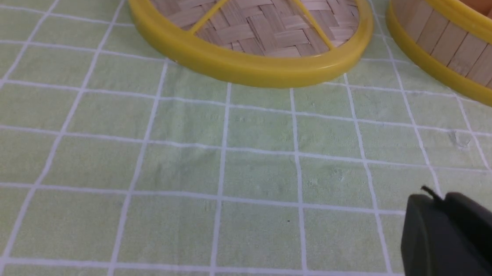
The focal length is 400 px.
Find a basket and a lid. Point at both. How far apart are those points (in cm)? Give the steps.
Basket: at (465, 55), depth ≈ 32.6 cm
Lid: at (263, 26), depth ≈ 30.3 cm
Difference across the image ≈ 16.5 cm
Depth difference = 32.6 − 30.3 = 2.3 cm
Total distance = √(difference across the image² + depth difference²) = √(16.5² + 2.3²) = 16.7 cm
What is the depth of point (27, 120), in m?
0.230
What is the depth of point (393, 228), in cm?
23.2
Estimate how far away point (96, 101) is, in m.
0.250
